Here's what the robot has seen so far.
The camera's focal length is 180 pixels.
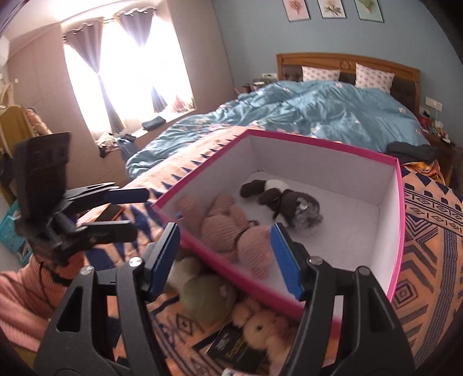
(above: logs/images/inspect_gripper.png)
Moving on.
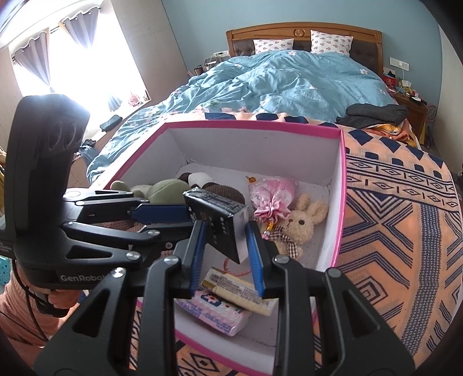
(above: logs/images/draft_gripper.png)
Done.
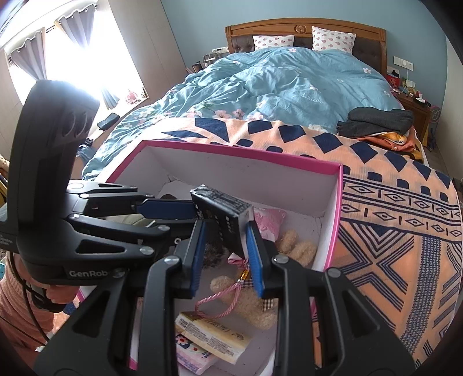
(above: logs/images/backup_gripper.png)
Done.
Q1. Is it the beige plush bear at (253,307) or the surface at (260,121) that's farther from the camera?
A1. surface at (260,121)

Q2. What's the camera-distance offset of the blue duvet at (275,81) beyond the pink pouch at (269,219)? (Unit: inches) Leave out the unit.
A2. 22.8

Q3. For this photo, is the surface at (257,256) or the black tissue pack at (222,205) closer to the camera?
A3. surface at (257,256)

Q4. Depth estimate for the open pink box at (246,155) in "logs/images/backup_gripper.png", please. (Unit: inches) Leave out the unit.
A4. 7.2

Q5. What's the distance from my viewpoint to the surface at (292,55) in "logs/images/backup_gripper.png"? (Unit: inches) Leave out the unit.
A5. 39.7

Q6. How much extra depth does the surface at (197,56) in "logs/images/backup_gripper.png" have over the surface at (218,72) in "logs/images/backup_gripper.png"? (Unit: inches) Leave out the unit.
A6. 34.4

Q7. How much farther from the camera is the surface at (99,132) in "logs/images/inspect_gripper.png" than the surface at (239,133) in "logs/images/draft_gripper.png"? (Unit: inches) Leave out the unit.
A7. 61.0

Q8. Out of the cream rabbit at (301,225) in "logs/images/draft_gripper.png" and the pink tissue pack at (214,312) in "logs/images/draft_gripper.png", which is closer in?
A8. pink tissue pack

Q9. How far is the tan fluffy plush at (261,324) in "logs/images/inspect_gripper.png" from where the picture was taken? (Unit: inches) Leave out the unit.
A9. 5.2

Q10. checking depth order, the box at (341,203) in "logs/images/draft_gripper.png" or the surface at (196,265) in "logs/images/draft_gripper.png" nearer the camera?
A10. surface at (196,265) in "logs/images/draft_gripper.png"

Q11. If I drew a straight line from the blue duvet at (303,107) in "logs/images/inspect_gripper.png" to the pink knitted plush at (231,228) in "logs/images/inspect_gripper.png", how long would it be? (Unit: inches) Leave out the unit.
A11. 37.3

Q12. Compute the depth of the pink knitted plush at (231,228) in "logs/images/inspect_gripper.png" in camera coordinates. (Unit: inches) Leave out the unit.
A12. 9.3

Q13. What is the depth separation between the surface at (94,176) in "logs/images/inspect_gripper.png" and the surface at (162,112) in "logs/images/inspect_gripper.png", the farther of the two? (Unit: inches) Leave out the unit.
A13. 24.9

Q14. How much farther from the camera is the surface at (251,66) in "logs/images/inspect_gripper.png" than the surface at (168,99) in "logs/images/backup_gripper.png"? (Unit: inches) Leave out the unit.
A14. 43.1

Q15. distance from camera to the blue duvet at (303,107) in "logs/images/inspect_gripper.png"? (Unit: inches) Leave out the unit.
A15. 35.5

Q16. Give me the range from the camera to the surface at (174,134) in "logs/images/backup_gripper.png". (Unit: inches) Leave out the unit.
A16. 19.0

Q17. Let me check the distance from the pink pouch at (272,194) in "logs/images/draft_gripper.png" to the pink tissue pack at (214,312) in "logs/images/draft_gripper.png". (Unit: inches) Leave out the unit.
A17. 5.9

